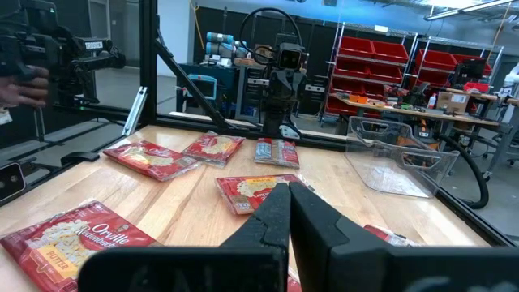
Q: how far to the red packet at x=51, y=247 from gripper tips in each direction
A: 23.4 cm left, then 14.2 cm down, then 12.5 cm forward
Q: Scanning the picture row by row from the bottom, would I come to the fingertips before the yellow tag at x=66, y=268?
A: no
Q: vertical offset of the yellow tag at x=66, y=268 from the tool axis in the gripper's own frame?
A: 14.5 cm down
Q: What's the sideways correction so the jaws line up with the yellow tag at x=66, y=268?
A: 20.2 cm left
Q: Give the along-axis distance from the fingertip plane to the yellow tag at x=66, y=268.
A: 10.1 cm
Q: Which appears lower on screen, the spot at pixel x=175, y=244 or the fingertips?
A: the spot at pixel x=175, y=244
